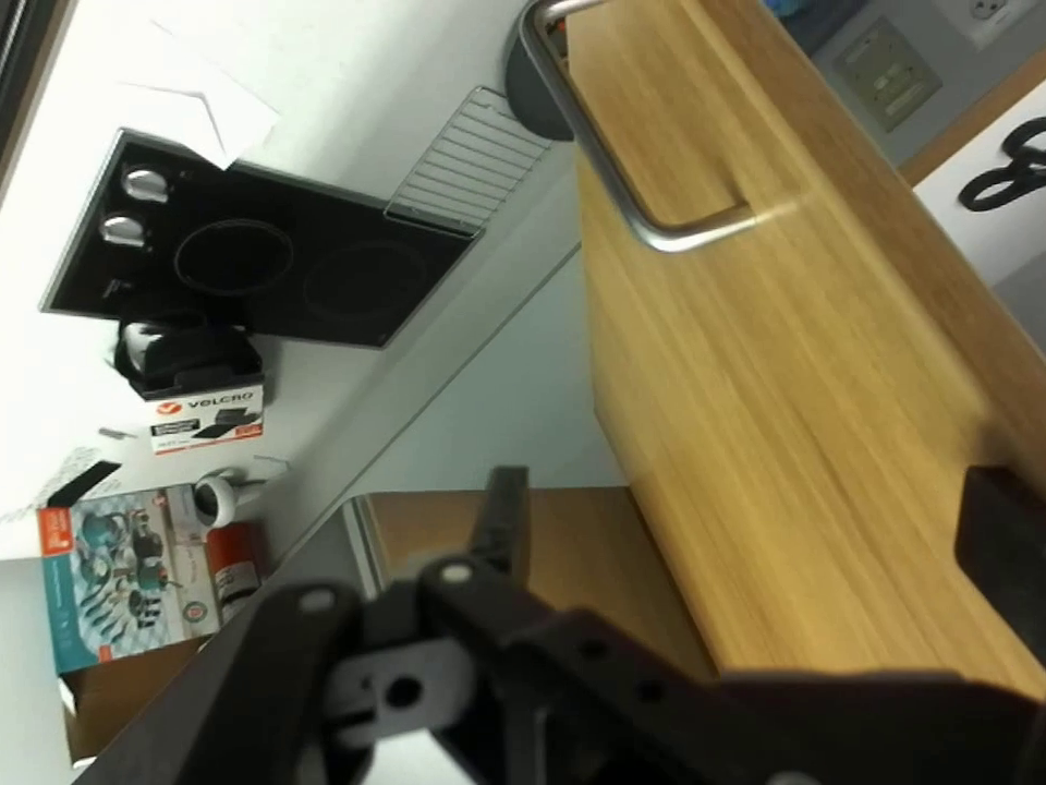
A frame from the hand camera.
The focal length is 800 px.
Longest visible extent of the black cooktop?
A) 47.1 cm
B) 24.9 cm
A

